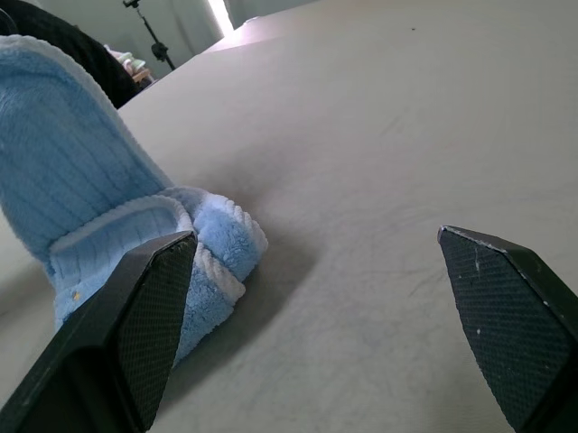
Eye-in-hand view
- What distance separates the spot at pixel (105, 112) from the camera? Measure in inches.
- The camera is 7.9 in from the spot at pixel (105, 112).
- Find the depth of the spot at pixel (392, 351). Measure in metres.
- Its depth is about 0.134 m.
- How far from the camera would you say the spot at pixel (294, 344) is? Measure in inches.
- Maybe 6.1 in.
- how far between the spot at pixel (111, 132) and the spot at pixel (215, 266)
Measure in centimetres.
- Straight line: 11.2 cm.
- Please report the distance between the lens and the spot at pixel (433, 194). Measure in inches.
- Estimated at 7.3 in.
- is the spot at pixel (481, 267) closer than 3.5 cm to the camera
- no
